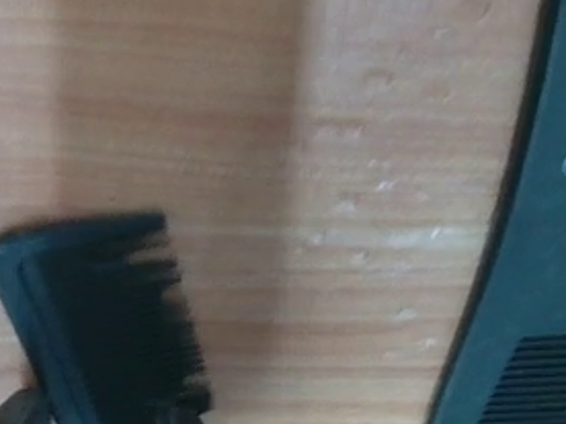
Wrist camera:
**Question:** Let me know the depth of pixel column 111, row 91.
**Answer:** 0.111 meters.

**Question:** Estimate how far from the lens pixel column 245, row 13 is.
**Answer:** 0.108 meters.

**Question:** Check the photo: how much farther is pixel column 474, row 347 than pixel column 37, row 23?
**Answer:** 0.038 meters.

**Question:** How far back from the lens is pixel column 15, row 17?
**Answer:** 0.104 meters.

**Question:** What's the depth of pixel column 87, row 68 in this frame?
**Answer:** 0.109 meters.

